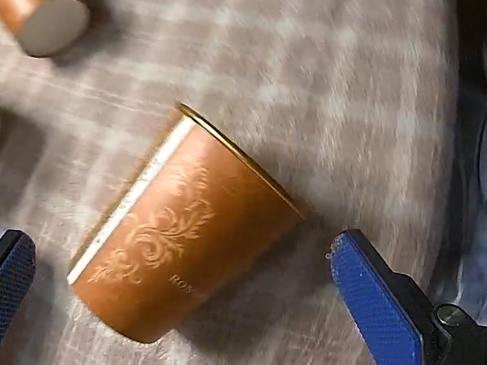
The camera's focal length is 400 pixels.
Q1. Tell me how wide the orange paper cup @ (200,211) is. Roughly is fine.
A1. 5cm.

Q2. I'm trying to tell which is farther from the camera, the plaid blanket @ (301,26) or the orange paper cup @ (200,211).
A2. The plaid blanket.

